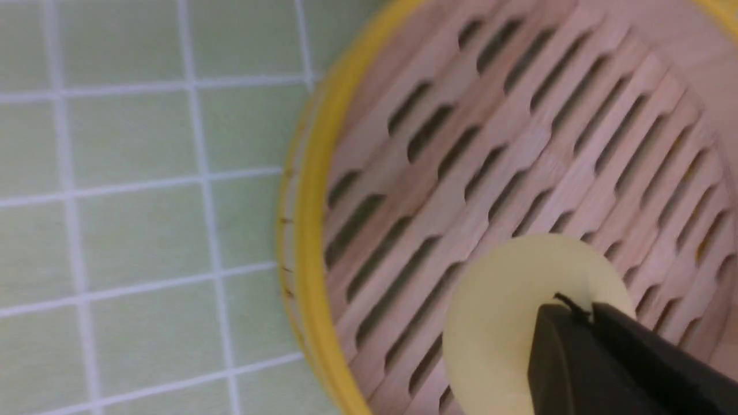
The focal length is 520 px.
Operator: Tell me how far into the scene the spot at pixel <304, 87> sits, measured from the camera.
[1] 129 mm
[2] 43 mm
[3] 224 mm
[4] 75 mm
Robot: 3
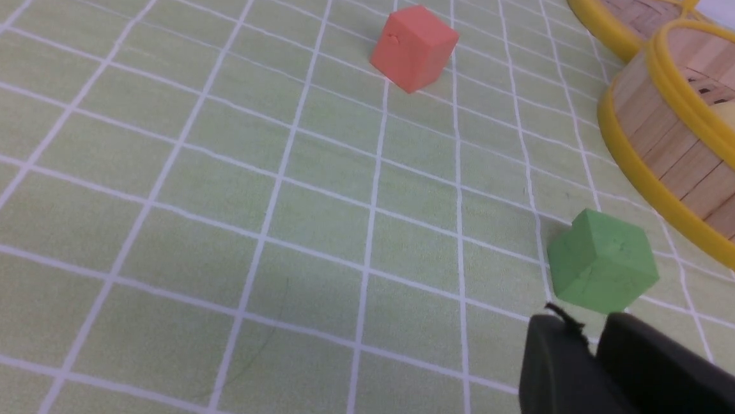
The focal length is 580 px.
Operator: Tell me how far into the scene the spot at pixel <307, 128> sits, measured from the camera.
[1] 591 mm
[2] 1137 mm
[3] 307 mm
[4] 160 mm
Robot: 3
